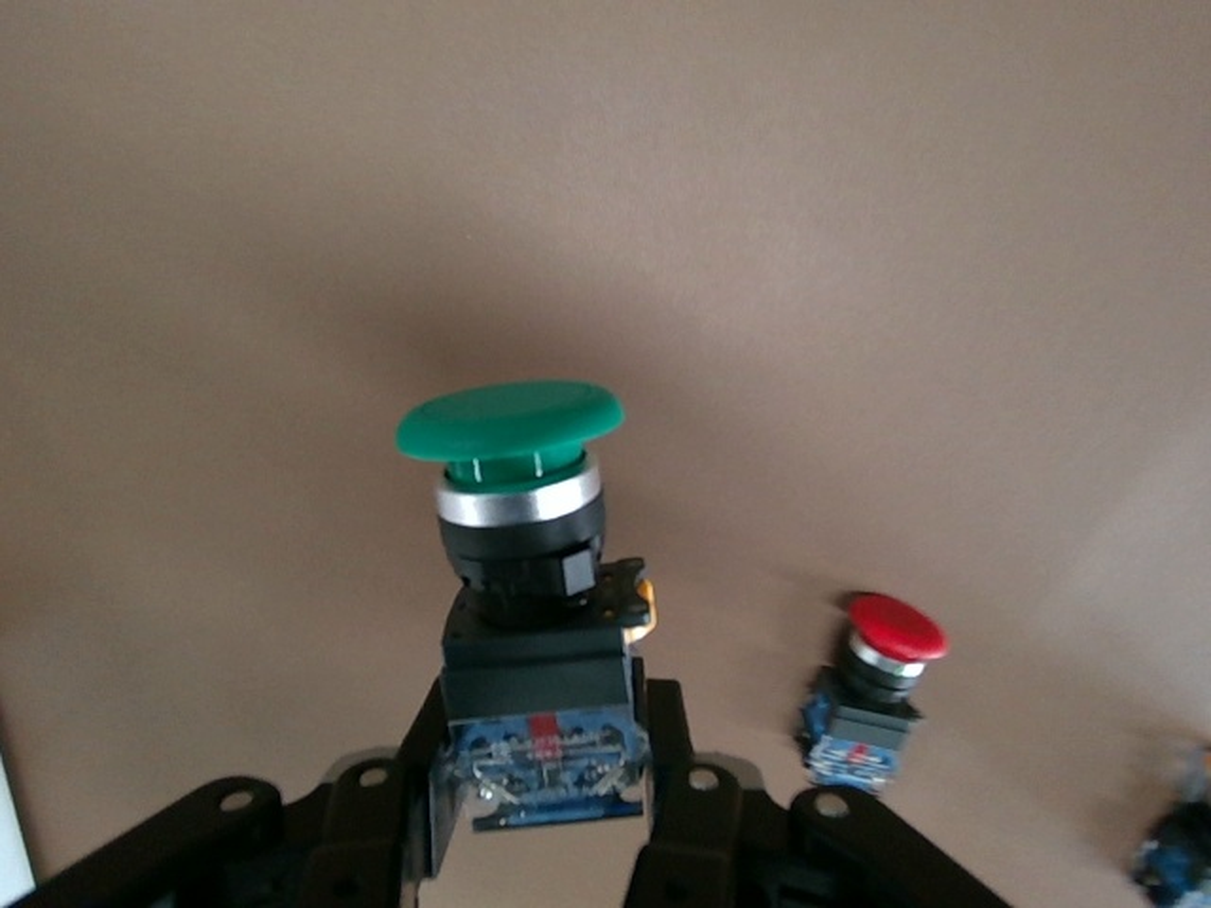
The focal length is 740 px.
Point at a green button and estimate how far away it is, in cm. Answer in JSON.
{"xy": [511, 432], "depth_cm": 12.1}
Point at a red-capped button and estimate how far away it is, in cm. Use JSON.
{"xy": [877, 685], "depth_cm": 29.1}
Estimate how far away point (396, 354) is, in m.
0.28
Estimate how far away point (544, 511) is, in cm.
12.1
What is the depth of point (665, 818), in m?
0.11
